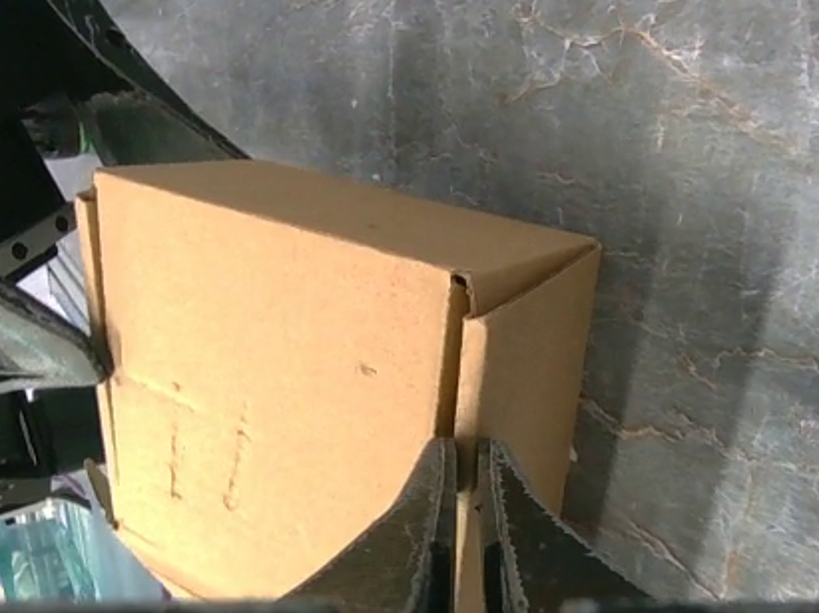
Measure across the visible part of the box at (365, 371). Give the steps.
True size ~ 12.5 cm
Edges: (105, 387), (583, 359)
Size in the image = sqrt((583 - 105)**2 + (387 - 359)**2) = 479 px
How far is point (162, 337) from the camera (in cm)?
18.8
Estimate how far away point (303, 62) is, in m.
0.279
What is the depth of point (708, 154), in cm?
15.6
